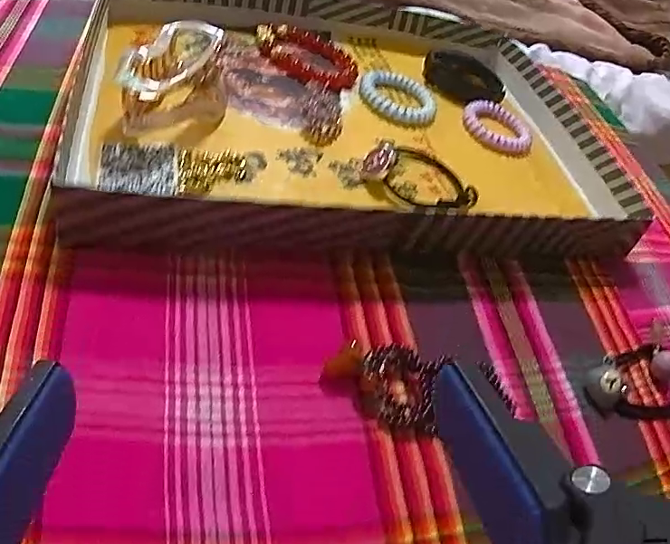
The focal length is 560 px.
(1) Who's farther from the camera here, the point at (499,167) or the point at (507,301)? Reply in plain English.
Solution: Of the point at (499,167) and the point at (507,301), the one with the larger depth is the point at (499,167).
(2) What's the depth to the box @ (356,222)? Reply in plain English.
Solution: The box @ (356,222) has a depth from the camera of 233 mm.
(3) Distance of the point at (480,444) from the lens? Reply in plain English.
Solution: In camera coordinates, the point at (480,444) has a depth of 97 mm.
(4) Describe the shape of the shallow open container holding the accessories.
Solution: It is rectangular with low sides.
(5) Distance of the point at (376,265) from the lens? Reply in plain English.
Solution: The depth of the point at (376,265) is 257 mm.
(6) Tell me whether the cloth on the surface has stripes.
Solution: Yes, it does.
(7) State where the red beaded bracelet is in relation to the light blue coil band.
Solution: The red beaded bracelet is next to the light blue coil band, on its left.
